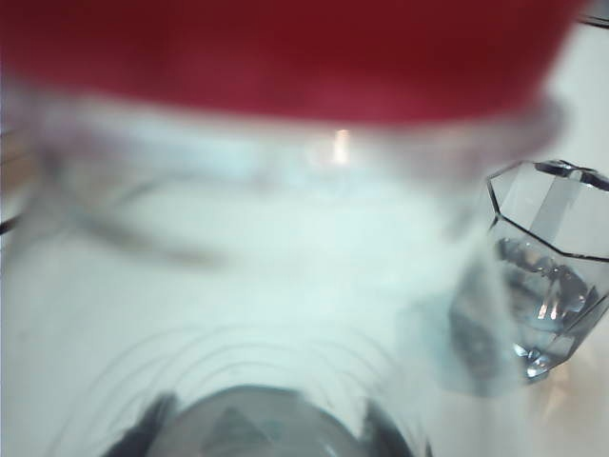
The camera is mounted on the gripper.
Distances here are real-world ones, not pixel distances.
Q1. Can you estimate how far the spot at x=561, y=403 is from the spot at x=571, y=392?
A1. 1.1 cm.

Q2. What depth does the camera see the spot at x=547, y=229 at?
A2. 25.4 cm.

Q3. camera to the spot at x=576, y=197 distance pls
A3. 24.2 cm.

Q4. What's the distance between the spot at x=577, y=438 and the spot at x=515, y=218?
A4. 12.1 cm.

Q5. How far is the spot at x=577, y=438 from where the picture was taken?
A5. 22.4 cm.

